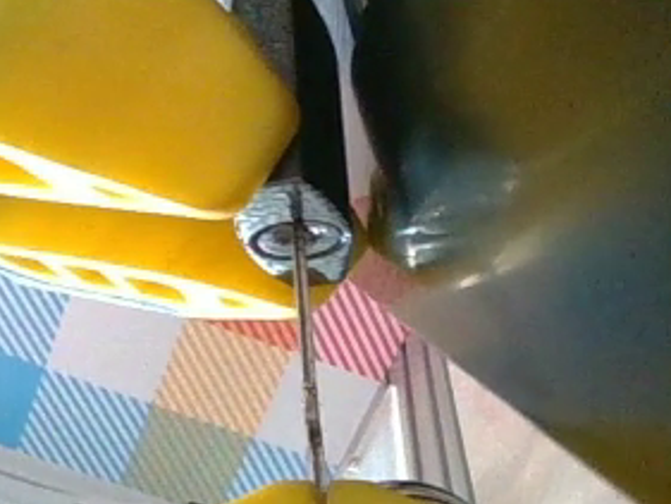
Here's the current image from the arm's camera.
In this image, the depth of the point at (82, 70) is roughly 90 millimeters.
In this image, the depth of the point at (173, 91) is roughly 93 millimeters.
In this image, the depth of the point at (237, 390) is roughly 743 millimeters.
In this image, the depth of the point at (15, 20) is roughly 87 millimeters.
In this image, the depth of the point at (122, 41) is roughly 91 millimeters.
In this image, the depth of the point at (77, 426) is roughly 758 millimeters.
